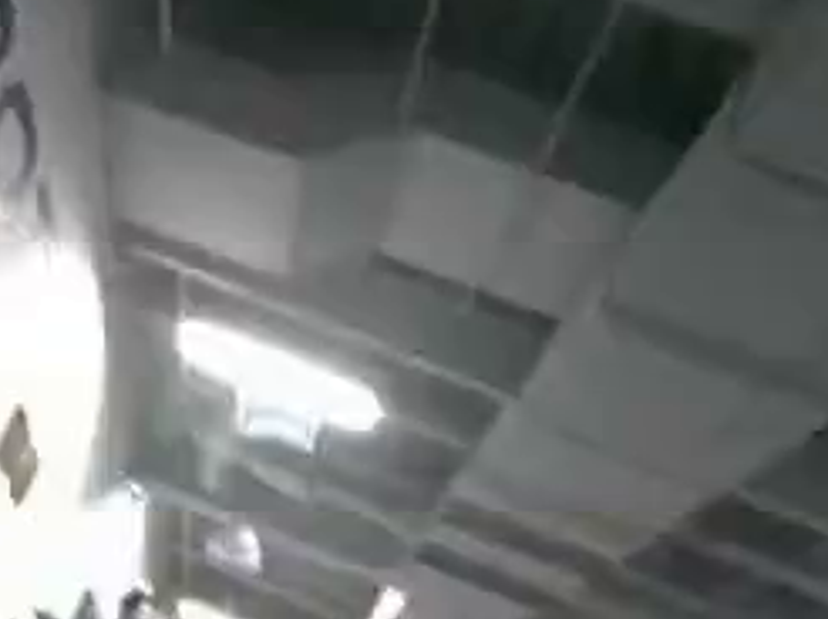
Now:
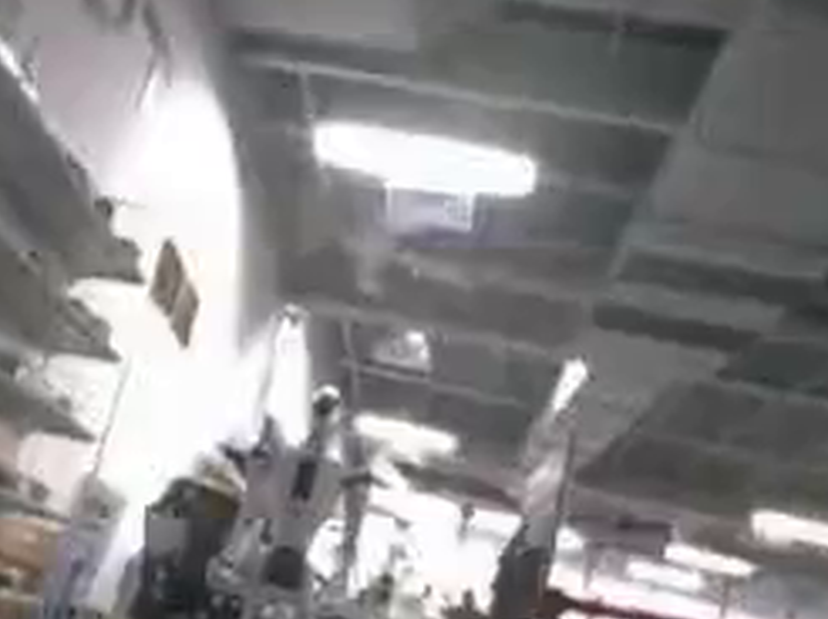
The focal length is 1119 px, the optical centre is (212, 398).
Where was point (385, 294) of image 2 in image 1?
[225, 492]
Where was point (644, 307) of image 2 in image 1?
[462, 551]
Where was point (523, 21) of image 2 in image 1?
[388, 272]
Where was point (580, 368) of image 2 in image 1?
[397, 596]
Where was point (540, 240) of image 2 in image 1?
[375, 471]
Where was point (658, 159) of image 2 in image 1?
[489, 421]
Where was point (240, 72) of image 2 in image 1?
[123, 259]
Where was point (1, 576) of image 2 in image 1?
out of view
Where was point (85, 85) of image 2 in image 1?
out of view
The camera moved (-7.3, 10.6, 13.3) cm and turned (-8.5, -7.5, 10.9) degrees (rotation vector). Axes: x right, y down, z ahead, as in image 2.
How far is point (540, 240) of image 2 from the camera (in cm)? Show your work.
Match in image 1: (375, 471)
Lens distortion: small
With the camera's turn undone = (375, 471) rotated by (8.5, 7.5, -10.9) degrees = (524, 258)
Parallax in y = 258 - 240 = 18 px
Pixels from centre = 258 - 398 = -140 px
Depth = (focal length * move down - pixels from centre * move ahead) / parallax = (1119 * 10.6 - (-140) * 13.3) / 18 = (11861.4 - (-1862)) / 18 = 13723.4 / 18 = 762.4 cm
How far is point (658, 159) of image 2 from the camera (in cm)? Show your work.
Match in image 1: (489, 421)
Lens distortion: small
With the camera's turn undone = (489, 421) rotated by (8.5, 7.5, -10.9) degrees = (637, 182)
Parallax in y = 182 - 159 = 23 px
Pixels from centre = 182 - 398 = -216 px
Depth = (focal length * move down - pixels from centre * move ahead) / parallax = (1119 * 10.6 - (-216) * 13.3) / 23 = (11861.4 - (-2872.8)) / 23 = 14734.2 / 23 = 640.6 cm
